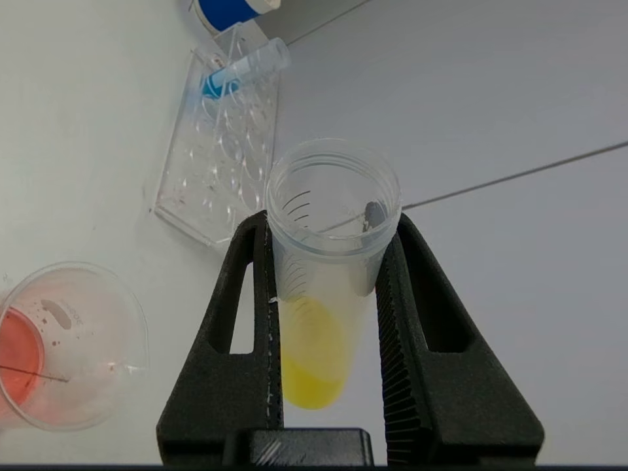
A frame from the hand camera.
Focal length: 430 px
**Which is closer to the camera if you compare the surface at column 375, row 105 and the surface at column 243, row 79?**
surface at column 243, row 79

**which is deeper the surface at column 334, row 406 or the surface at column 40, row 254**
surface at column 334, row 406

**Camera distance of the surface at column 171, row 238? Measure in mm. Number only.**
414

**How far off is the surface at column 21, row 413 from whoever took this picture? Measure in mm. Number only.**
168

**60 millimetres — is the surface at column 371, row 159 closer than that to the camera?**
No

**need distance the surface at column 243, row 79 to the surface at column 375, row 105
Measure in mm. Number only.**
197

